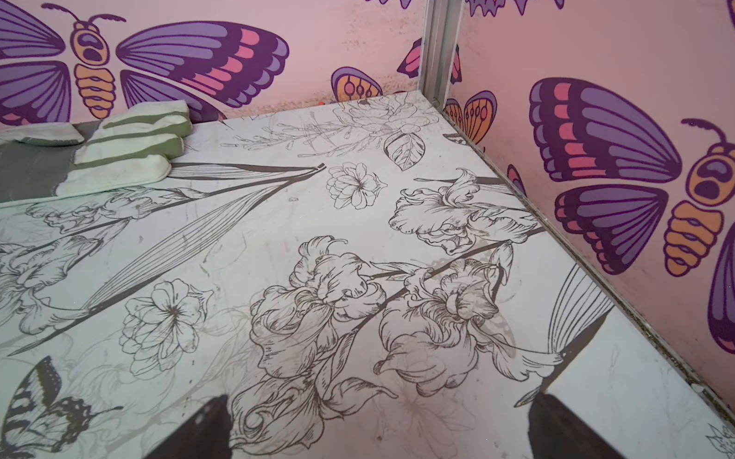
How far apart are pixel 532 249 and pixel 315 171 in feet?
0.683

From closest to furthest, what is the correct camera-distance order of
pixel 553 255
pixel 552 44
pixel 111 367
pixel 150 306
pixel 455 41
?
pixel 111 367, pixel 150 306, pixel 553 255, pixel 552 44, pixel 455 41

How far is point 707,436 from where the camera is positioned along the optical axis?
159 millimetres

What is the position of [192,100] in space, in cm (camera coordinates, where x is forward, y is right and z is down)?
(39.3, -21.2, -14.6)

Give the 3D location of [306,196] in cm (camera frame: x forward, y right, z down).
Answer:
(29.0, -5.5, -2.8)

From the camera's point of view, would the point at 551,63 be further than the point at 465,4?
No

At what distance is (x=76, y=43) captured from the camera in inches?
13.11

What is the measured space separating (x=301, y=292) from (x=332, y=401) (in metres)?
0.073

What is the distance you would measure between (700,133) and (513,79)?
180mm

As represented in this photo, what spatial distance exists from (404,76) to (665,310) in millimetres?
392

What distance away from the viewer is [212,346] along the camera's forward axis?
0.199m

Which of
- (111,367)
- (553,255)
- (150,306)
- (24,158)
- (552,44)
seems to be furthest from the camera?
(24,158)

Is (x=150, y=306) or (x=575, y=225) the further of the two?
(x=575, y=225)

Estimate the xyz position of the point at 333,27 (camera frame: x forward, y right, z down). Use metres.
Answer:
(0.394, -0.041, -0.233)

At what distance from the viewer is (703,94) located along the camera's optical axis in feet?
0.613

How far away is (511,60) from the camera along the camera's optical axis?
13.11 inches

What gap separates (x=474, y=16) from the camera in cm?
37.5

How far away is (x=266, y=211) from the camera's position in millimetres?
277

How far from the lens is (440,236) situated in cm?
25.6

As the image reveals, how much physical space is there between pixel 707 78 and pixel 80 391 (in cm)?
40.8

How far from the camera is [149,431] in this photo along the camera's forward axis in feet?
0.553

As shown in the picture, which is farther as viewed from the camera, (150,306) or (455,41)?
(455,41)

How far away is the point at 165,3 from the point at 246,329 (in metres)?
0.332
